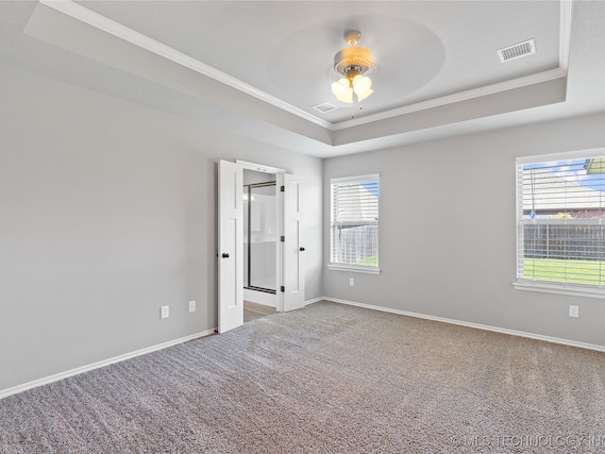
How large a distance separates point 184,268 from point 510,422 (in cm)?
321

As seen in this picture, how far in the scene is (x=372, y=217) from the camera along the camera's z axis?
5.14 metres

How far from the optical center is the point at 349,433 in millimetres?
2037

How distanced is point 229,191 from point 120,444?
2.71 meters

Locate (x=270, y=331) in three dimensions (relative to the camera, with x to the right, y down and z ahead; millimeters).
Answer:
(-389, 1274, 4003)

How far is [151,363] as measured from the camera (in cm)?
307

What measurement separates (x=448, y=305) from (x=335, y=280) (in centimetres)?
183

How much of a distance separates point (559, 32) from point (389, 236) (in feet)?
9.89

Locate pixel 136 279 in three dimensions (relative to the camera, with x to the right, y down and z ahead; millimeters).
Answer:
(-1640, 516, 3250)

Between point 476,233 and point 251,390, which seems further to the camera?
point 476,233

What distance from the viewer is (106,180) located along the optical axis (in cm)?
304

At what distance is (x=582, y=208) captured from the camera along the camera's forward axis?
349cm

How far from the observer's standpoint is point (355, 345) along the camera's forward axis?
11.7 ft

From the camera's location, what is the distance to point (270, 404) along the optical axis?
236cm

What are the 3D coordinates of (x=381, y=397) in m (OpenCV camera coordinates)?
(0.60, 1.29, 2.47)

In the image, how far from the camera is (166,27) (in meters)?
2.47

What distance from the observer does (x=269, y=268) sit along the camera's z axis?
574cm

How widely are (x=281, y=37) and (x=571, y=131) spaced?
327cm

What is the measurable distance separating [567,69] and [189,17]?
302 centimetres

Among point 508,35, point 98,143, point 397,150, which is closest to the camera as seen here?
point 508,35

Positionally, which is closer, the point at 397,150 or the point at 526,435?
the point at 526,435

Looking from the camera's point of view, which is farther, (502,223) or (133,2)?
(502,223)

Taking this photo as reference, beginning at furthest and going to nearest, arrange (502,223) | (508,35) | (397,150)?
(397,150) > (502,223) > (508,35)
